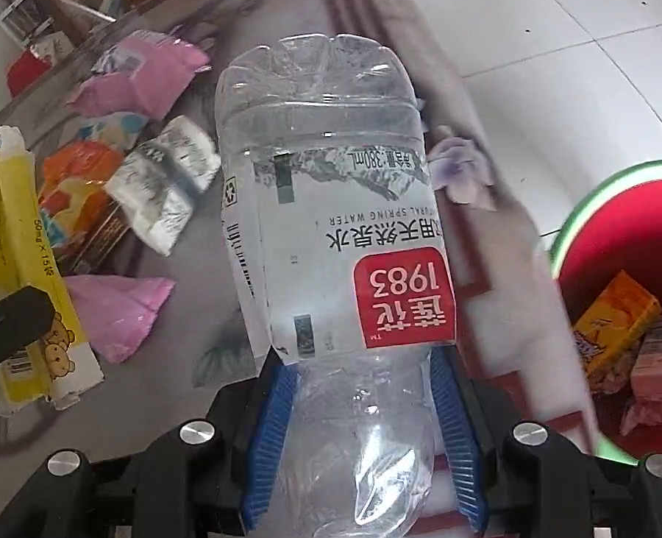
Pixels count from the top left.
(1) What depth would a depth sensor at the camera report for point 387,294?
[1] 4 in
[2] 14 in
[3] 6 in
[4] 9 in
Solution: [1] 4 in
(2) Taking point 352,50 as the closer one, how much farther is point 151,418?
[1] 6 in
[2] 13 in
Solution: [1] 6 in
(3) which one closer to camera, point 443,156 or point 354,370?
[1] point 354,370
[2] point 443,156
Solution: [1] point 354,370
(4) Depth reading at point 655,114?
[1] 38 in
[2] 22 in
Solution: [1] 38 in
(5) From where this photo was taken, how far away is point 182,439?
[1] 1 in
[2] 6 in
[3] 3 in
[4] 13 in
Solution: [3] 3 in
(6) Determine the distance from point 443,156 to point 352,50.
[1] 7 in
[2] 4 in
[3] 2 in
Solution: [1] 7 in
